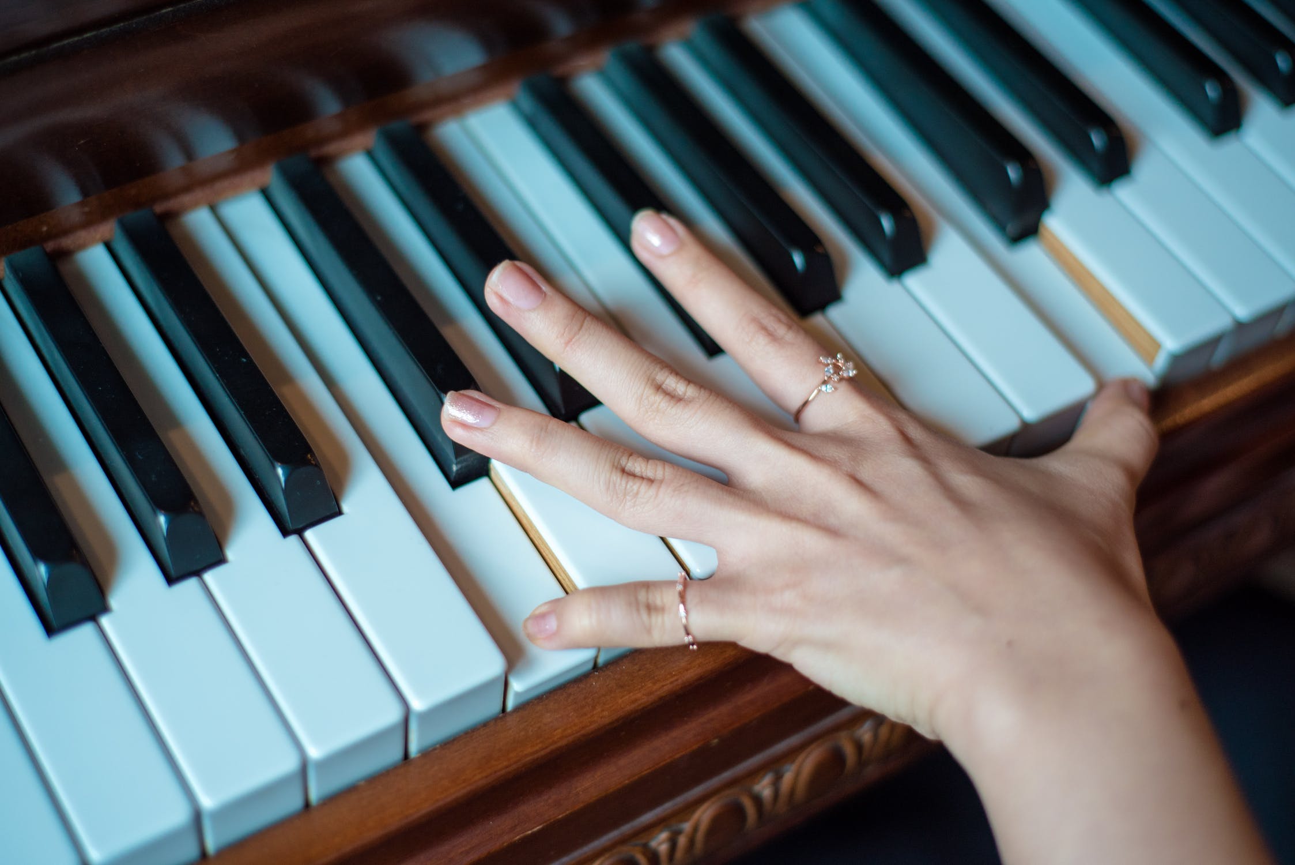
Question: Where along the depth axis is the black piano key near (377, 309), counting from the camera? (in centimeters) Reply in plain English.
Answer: Seen from the camera, the black piano key near (377, 309) lies at a depth of 44.6 centimetres.

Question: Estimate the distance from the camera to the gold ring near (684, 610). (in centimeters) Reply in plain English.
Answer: The range from the camera to the gold ring near (684, 610) is 41.3 centimetres.

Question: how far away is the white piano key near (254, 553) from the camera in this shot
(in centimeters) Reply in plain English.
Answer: The scene depth at the white piano key near (254, 553) is 41.2 centimetres.

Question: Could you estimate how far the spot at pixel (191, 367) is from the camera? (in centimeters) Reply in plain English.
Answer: The scene depth at the spot at pixel (191, 367) is 43.7 centimetres.

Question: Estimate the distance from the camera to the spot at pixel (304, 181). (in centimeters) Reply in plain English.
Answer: The spot at pixel (304, 181) has a depth from the camera of 47.4 centimetres.

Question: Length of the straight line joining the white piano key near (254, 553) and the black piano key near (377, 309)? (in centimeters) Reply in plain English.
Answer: Taking depth into account, the white piano key near (254, 553) and the black piano key near (377, 309) are 6.9 centimetres apart.

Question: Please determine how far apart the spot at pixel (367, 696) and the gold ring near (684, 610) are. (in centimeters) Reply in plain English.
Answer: Between the spot at pixel (367, 696) and the gold ring near (684, 610), the distance is 7.2 centimetres.

